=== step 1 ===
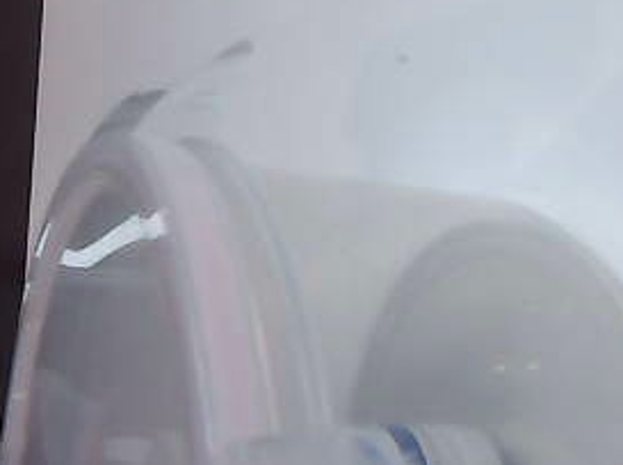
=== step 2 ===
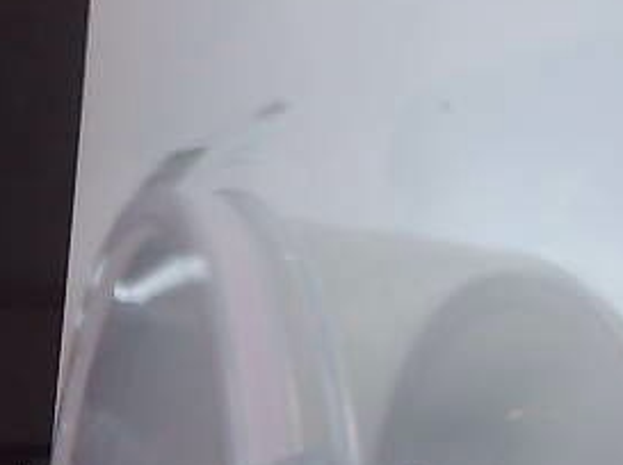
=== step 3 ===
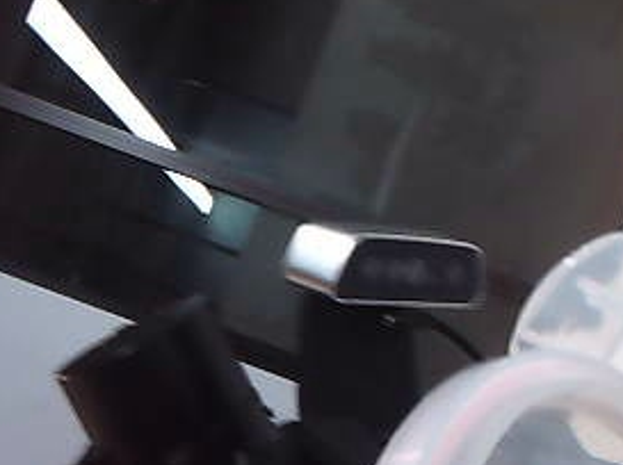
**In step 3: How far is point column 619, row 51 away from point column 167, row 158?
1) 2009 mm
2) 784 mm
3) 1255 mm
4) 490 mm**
3

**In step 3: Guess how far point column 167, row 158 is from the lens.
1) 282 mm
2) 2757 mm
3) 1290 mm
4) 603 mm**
2

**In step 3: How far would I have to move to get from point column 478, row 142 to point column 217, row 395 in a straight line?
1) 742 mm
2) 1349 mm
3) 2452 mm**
3

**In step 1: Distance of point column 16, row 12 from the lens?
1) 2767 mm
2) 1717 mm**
1

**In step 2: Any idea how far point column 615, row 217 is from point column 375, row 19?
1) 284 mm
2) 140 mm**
2

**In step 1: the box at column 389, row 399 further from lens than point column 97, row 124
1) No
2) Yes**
1

